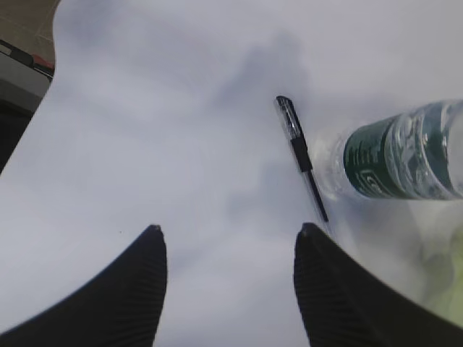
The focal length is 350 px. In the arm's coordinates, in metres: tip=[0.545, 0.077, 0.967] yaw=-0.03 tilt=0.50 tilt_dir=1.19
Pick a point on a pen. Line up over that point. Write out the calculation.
Pen: pixel (300, 155)
Where the gripper would land: (185, 198)
Error right in the image ≈ 0.100 m
Error up in the image ≈ 0.036 m
Image right, in the arm's axes = (cos(yaw), sin(yaw)) = (cos(-0.03), sin(-0.03)) = (1.000, -0.030)
Image up, in the arm's axes = (-sin(yaw), cos(yaw)) = (0.030, 1.000)
Move = error right · image right + error up · image up = 0.100 · (1.000, -0.030) + 0.036 · (0.030, 1.000) = (0.101, 0.033) m
New position = tip + move = (0.545, 0.077) + (0.101, 0.033) = (0.646, 0.110) m
Length of the move = √(0.101² + 0.033²) = 0.106 m
Lined up already (within 0.02 m)? 0.106 ≥ 0.02, so no
